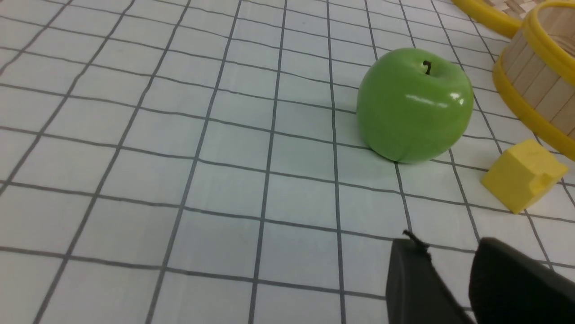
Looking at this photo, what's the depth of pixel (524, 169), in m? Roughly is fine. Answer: 0.28 m
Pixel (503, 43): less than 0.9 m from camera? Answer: Yes
